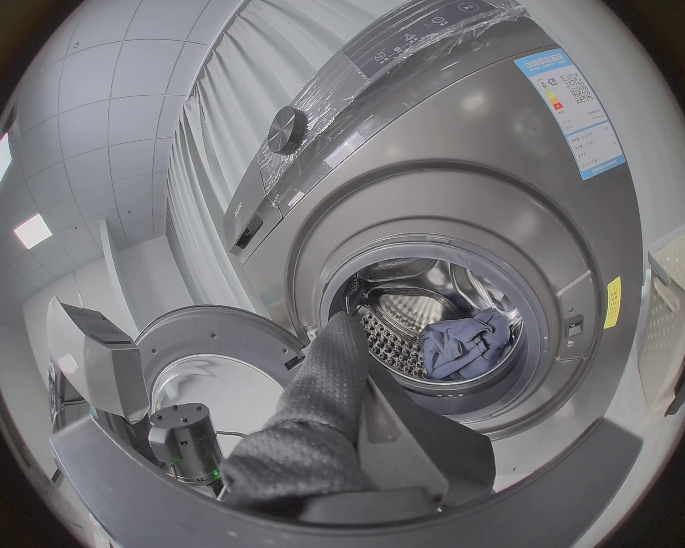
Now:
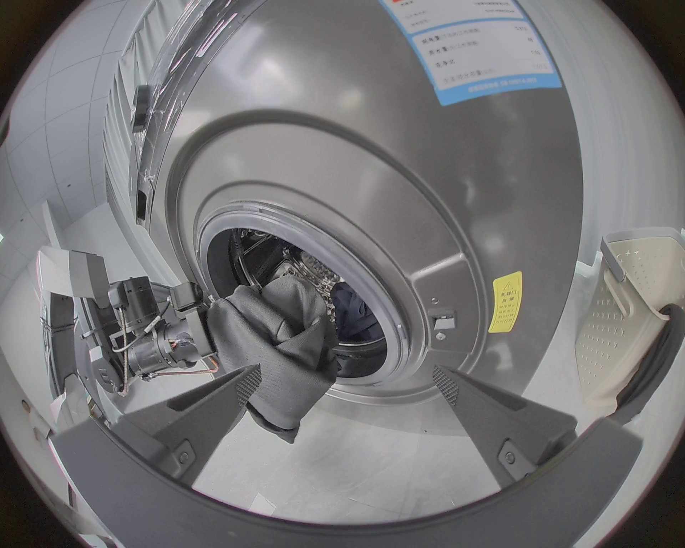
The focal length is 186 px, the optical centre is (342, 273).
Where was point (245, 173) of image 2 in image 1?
[430, 209]
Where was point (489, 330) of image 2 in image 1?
[604, 326]
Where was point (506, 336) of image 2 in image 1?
[612, 331]
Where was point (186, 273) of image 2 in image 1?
[288, 306]
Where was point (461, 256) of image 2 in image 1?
[589, 271]
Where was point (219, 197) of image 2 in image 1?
[383, 229]
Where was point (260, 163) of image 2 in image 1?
[451, 202]
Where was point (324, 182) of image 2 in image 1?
[508, 221]
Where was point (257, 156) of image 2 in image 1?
[449, 196]
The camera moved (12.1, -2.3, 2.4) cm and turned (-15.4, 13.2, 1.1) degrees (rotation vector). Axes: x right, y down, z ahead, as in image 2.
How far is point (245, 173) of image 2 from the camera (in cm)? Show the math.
In image 1: (430, 209)
Lens distortion: too large to triangulate
Depth ≈ 12.6 cm
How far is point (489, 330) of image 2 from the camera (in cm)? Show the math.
In image 1: (604, 326)
Lens distortion: too large to triangulate
Depth ≈ 11.5 cm
